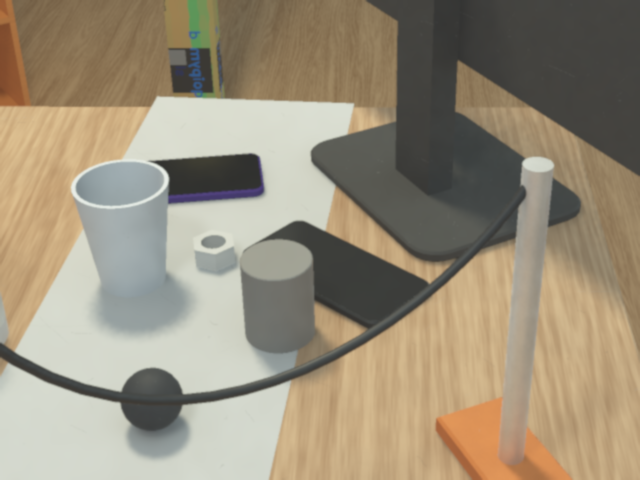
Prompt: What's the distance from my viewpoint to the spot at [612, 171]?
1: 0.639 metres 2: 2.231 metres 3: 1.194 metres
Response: 2

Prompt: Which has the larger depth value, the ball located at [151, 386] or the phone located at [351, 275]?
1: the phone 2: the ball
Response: 1

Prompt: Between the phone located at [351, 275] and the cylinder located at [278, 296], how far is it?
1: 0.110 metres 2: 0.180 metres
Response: 1

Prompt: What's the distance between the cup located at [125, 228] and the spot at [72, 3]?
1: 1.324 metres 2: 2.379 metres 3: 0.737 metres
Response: 2

